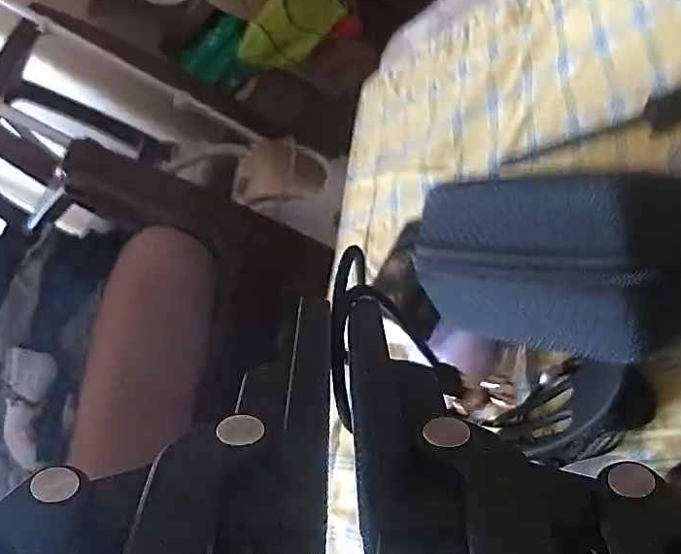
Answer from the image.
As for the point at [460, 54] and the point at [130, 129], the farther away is the point at [130, 129].
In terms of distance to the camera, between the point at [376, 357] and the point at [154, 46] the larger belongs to the point at [154, 46].
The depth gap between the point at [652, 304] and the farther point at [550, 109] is 14.2 centimeters.
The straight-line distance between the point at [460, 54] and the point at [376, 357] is 35.9 centimeters.
